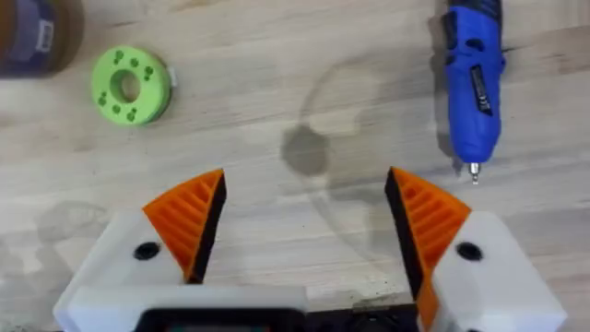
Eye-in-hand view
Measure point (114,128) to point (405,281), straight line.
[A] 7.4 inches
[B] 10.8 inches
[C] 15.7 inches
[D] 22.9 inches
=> [C] 15.7 inches
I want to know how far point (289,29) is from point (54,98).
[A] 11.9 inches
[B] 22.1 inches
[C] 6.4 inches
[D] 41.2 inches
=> [A] 11.9 inches
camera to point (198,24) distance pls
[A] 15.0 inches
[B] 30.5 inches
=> [A] 15.0 inches
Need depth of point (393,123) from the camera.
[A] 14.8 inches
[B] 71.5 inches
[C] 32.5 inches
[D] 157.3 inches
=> [A] 14.8 inches
